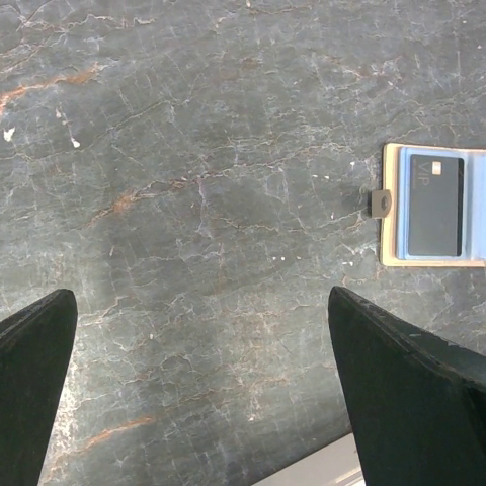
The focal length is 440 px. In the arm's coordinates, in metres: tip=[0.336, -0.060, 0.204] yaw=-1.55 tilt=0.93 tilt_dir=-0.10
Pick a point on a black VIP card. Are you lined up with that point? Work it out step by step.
Black VIP card: pixel (436, 172)
Going straight down, the gripper lands at: (162, 277)
Offset right in the image ≈ 0.234 m
Offset up in the image ≈ 0.087 m
Image right, in the arm's axes = (cos(yaw), sin(yaw)) = (cos(-1.55), sin(-1.55)) = (0.021, -1.000)
Image up, in the arm's axes = (-sin(yaw), cos(yaw)) = (1.000, 0.021)
Move = offset right * image right + offset up * image up = 0.234 * (0.021, -1.000) + 0.087 * (1.000, 0.021) = (0.092, -0.232) m
New position = tip + move = (0.336, -0.060) + (0.092, -0.232) = (0.428, -0.292) m
Length of the move = sqrt(0.092^2 + (-0.232)^2) = 0.250 m
Lined up (within 0.02 m)? 0.250 >= 0.02, so no
